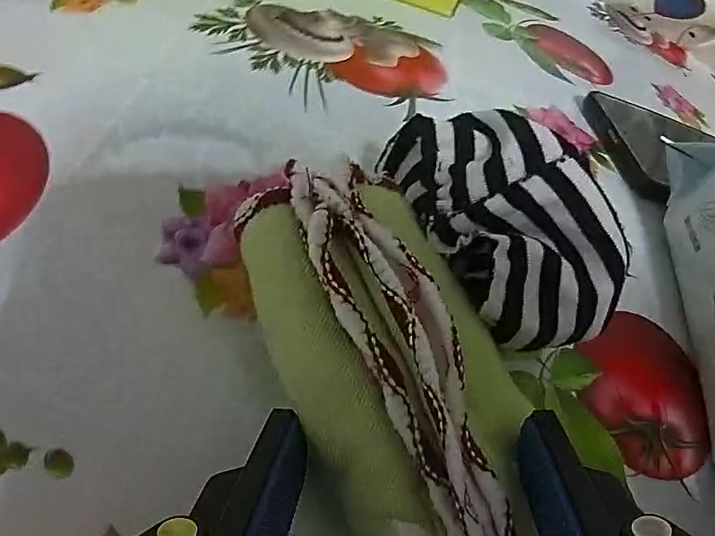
### When adding a border on one side to centre the balled black-and-white striped cloth located at (503, 198), which side is left without a border, left or right?
left

### Suppose the balled black-and-white striped cloth located at (503, 198) gets bumped leftward in the photo. Does that move it toward the centre?
yes

